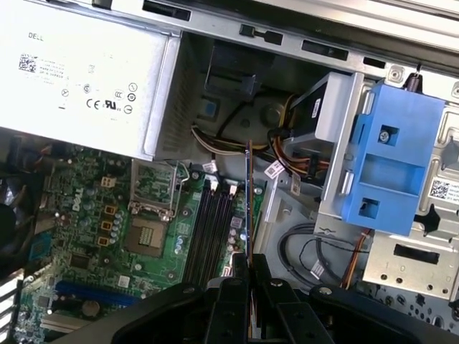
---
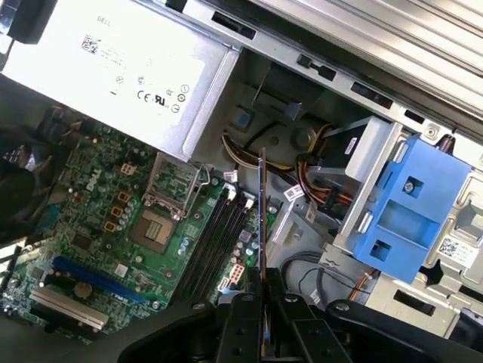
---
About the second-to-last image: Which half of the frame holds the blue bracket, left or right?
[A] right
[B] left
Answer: [A] right
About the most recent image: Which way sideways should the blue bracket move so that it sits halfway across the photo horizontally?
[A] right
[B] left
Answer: [B] left
